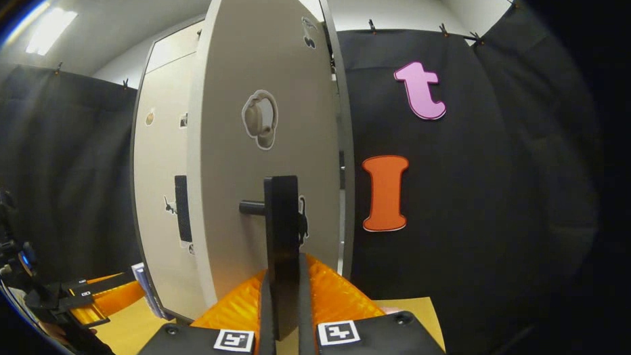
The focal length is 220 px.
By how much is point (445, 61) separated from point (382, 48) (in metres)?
0.25

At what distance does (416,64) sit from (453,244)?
720 millimetres

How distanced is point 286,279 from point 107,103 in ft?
4.19

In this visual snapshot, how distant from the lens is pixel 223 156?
0.13 m

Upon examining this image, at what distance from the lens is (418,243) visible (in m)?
0.68

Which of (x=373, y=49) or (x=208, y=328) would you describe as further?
(x=373, y=49)

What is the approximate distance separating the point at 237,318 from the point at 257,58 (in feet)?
0.69

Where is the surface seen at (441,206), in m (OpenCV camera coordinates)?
(0.431, 0.110, 0.643)

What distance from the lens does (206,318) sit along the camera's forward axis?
0.07 meters

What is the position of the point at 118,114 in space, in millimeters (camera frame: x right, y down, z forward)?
(-1017, -390, 746)

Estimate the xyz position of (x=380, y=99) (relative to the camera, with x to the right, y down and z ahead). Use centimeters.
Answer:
(22.8, -29.1, 67.2)

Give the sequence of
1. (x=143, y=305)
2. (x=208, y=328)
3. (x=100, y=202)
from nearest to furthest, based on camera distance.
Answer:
(x=208, y=328)
(x=143, y=305)
(x=100, y=202)

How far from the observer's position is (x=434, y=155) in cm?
64.1

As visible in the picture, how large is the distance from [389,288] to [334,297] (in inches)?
31.42

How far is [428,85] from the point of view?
2.030 feet

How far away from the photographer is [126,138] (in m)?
0.80

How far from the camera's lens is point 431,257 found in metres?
0.66

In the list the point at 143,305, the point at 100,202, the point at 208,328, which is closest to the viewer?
the point at 208,328

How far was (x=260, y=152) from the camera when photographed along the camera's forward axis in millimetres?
164

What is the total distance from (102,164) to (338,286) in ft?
3.84

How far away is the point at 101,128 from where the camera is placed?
25.81 inches

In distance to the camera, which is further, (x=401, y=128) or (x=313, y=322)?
(x=401, y=128)
